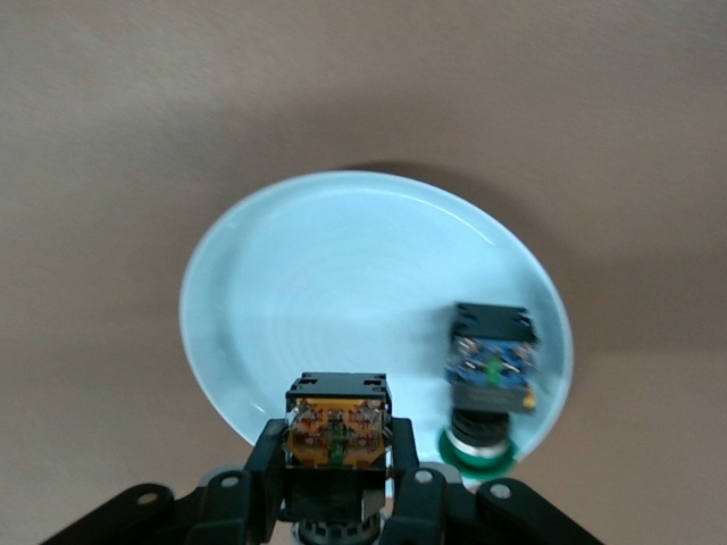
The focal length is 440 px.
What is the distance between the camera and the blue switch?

That's 183 mm.

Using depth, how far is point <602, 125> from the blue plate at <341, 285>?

They're about 127 mm apart.

